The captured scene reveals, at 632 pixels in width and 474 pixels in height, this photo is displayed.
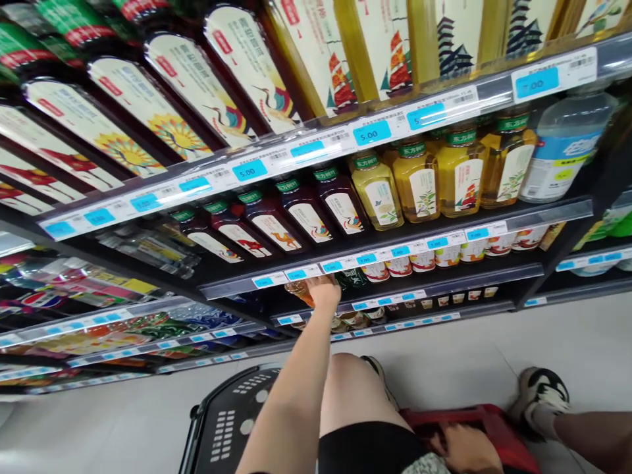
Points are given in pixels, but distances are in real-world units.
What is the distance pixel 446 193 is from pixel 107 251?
2.164 feet

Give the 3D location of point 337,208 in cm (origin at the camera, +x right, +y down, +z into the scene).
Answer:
(4.3, -7.4, 40.4)

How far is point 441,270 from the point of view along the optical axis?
620 mm

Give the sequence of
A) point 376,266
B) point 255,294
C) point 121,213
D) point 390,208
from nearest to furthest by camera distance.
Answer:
point 121,213 → point 390,208 → point 376,266 → point 255,294

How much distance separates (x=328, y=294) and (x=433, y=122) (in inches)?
18.14

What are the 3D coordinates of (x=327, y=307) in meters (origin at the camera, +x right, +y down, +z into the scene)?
(0.028, 0.208, 0.475)

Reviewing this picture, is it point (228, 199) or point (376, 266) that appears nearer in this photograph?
point (228, 199)

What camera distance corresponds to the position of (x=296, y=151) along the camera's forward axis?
0.256m

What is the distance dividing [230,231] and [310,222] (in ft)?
0.538

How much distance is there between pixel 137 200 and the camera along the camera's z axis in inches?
12.85

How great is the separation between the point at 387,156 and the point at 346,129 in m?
0.222

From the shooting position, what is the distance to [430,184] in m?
0.354

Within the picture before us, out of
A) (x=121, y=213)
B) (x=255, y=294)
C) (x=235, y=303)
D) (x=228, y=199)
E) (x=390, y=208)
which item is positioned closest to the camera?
(x=121, y=213)

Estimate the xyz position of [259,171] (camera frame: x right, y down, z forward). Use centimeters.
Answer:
(-6.8, -10.9, 27.4)

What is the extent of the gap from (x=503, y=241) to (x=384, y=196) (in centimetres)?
42.6

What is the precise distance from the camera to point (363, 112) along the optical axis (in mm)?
234

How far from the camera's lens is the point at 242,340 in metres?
1.095

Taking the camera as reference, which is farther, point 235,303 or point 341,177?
point 235,303

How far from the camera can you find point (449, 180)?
34.3cm

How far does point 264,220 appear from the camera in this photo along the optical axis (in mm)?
425

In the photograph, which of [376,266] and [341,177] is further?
[376,266]

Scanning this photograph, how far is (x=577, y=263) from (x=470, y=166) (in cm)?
57.2

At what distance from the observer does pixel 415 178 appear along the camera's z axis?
1.143 ft
